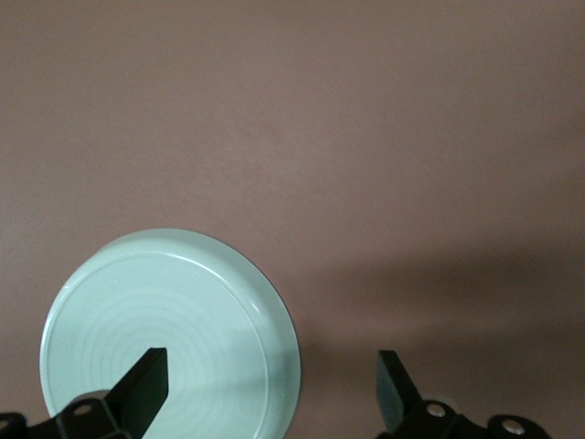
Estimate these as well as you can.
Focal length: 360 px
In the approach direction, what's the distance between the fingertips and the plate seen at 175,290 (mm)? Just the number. 55
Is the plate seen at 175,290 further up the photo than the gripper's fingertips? yes
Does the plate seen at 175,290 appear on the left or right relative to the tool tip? left
